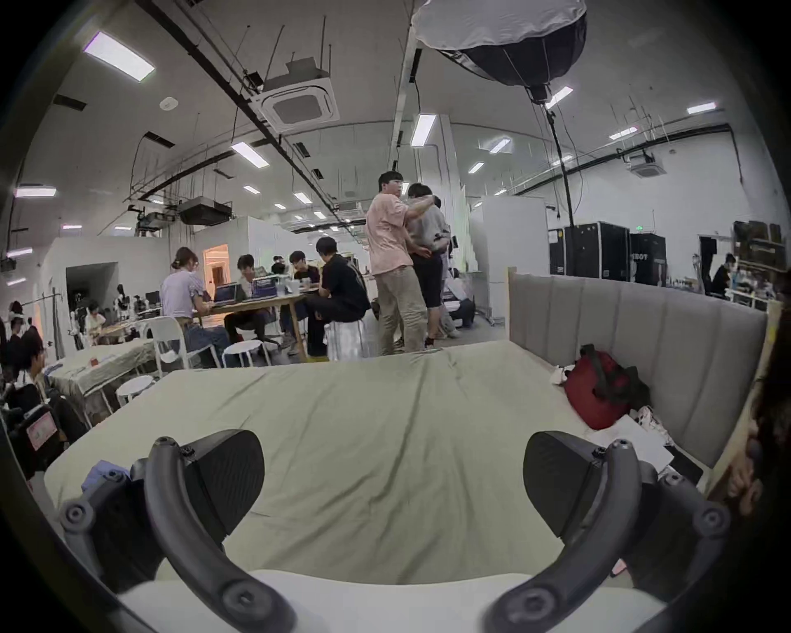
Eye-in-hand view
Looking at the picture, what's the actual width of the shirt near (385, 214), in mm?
309 mm.

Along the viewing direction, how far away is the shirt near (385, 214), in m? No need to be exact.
1.74 m.

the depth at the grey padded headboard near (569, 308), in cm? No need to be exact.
68 cm.

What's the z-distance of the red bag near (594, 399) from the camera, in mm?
443 mm.

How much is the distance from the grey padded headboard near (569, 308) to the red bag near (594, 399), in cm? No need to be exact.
35 cm.

